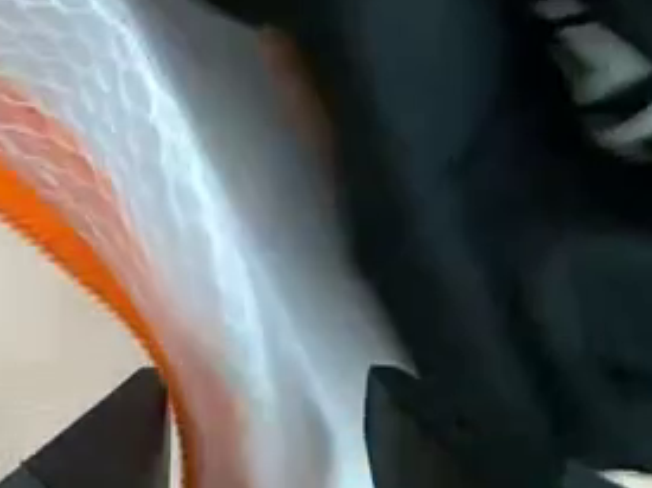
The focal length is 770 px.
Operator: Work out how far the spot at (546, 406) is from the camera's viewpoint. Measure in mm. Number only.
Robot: 230
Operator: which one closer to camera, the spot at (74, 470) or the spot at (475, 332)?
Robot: spot at (74, 470)
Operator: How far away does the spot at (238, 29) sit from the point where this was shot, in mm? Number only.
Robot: 213
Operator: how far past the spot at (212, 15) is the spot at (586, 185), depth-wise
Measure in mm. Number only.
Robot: 68
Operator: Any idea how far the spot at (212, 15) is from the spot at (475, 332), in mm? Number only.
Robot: 114
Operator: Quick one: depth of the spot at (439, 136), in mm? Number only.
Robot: 248
